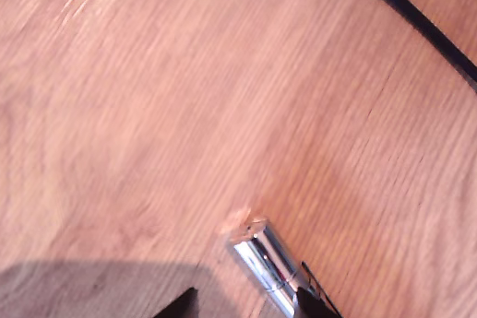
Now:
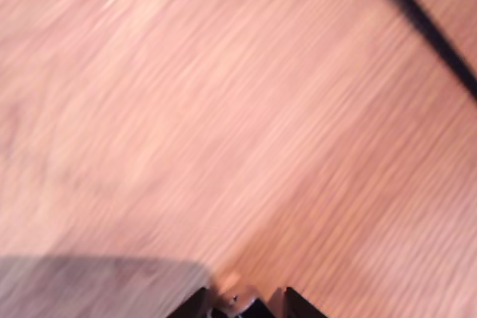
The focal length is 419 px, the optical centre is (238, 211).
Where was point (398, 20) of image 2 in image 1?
out of view
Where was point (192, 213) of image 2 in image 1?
[179, 176]
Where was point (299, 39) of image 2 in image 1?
[248, 2]
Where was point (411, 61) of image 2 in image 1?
[354, 6]
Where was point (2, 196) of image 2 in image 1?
[10, 187]
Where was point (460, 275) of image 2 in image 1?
[429, 195]
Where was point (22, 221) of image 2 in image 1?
[32, 206]
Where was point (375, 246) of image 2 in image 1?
[349, 181]
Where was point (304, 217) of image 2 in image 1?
[280, 165]
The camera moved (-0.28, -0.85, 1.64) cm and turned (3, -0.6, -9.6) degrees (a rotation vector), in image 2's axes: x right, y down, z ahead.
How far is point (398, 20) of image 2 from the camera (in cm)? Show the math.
Match in image 1: out of view, so can't triangulate
Estimated depth ≈ 14.1 cm
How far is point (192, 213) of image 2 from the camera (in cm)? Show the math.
Match in image 1: (179, 176)
Lens distortion: small
With the camera's turn undone = (179, 176) rotated by (-3, 0.6, 9.6) degrees = (188, 189)
Parallax in y = 189 - 213 = -24 px
Pixels from centre = 189 - 211 = -22 px
Depth = (focal length · move down - pixels from centre · move ahead) / parallax = (419 · (-0.85) - (-22) · 1.64) / (-24) = (-356.15 - (-36.08)) / (-24) = -320.07 / (-24) = 13.3 cm
